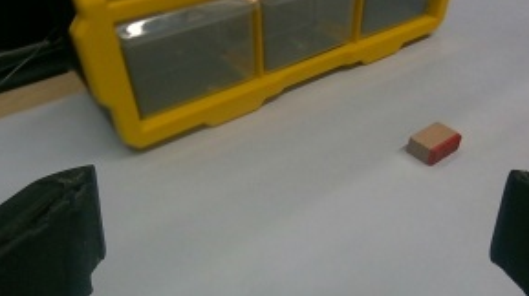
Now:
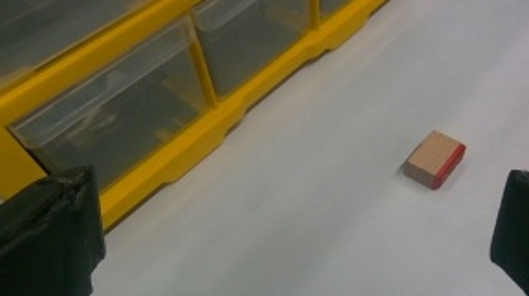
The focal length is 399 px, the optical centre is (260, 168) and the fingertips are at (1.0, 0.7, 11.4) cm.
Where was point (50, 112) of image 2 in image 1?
[144, 25]
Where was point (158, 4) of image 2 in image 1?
out of view
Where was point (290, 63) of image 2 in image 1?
[328, 61]
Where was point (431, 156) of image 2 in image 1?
[430, 136]
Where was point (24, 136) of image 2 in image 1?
[122, 35]
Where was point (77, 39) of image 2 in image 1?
out of view
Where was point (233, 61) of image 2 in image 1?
[282, 43]
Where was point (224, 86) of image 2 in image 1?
[270, 63]
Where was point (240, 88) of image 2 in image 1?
[283, 69]
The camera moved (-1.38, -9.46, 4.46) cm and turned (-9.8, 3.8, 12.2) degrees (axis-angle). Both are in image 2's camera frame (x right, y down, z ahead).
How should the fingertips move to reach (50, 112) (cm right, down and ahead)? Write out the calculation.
In image 1: (144, 25)
Lens distortion: small
Corrected for the turn = (144, 25) rotated by (9.8, -3.8, -12.2) degrees = (66, -28)
Disparity in y = -28 − 112 = -140 px
Pixels from centre = -28 − 168 = -196 px
Depth = (focal length × move down − pixels from centre × move ahead) ÷ disparity = (399 × (-9.46) − (-196) × 4.46) ÷ (-140) = (-3774.54 − (-874.16)) ÷ (-140) = -2900.38 ÷ (-140) = 20.7 cm
Right of the camera = (x − centre x) × depth ÷ focal length = (50 − 260) × 20.7 ÷ 399 = -10.9 cm
Down from the camera = (y − centre y) × depth ÷ focal length = (112 − 168) × 20.7 ÷ 399 = -2.9 cm
Offset = (right, down, depth) − fingertips = (-10.9, -2.9, 20.7) − (1.0, 0.7, 11.4) = (-11.9, -3.6, 9.3) cm
Between the fingers? no
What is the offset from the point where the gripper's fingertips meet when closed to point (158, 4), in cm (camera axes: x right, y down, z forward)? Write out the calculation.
In image 1: out of view, so can't triangulate
Estimated depth ≈ 22.4 cm
Right of the camera = (x − centre x) × depth ÷ focal length = (158 − 260) × 22.4 ÷ 399 = -5.7 cm
Down from the camera = (y − centre y) × depth ÷ focal length = (4 − 168) × 22.4 ÷ 399 = -9.2 cm
Offset = (right, down, depth) − fingertips = (-5.7, -9.2, 22.4) − (1.0, 0.7, 11.4) = (-6.7, -9.9, 11.0) cm
Between the fingers? no
